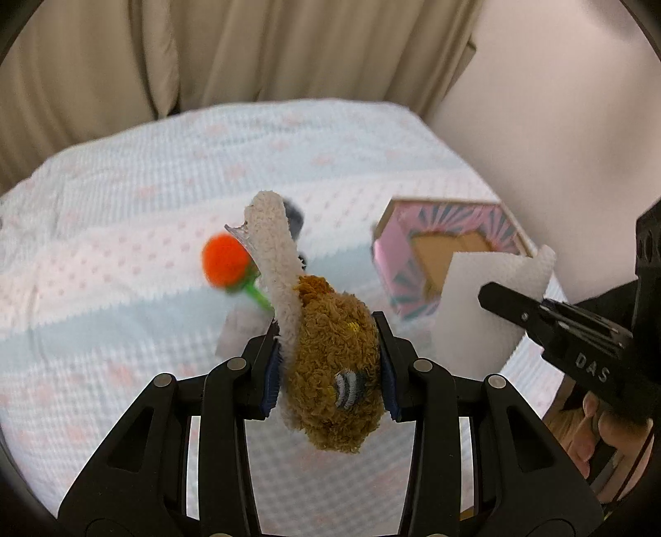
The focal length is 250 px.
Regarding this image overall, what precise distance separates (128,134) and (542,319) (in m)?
0.866

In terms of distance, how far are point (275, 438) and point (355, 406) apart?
0.252m

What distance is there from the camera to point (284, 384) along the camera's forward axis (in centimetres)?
9.1

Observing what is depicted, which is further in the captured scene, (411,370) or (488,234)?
(488,234)

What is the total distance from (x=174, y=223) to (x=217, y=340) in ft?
0.780

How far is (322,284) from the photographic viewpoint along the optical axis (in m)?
0.111

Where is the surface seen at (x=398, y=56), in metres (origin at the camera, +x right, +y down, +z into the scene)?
(0.255, -0.770, 0.726)

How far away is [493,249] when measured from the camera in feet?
1.754

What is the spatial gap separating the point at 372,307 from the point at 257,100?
75.9 cm

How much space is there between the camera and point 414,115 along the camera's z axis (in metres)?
0.856

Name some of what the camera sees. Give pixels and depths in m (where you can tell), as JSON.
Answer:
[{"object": "brown plush toy", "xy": [334, 371], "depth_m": 0.083}, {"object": "pale wall", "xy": [557, 123]}]

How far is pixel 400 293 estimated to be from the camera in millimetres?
412

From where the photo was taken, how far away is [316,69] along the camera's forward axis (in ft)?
2.278

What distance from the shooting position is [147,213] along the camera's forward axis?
0.401m

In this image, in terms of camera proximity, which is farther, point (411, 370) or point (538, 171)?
point (538, 171)

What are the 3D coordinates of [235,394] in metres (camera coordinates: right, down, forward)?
(-0.029, 0.041, 0.065)

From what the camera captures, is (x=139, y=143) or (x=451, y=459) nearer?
(x=451, y=459)

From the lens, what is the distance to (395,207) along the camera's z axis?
414 millimetres
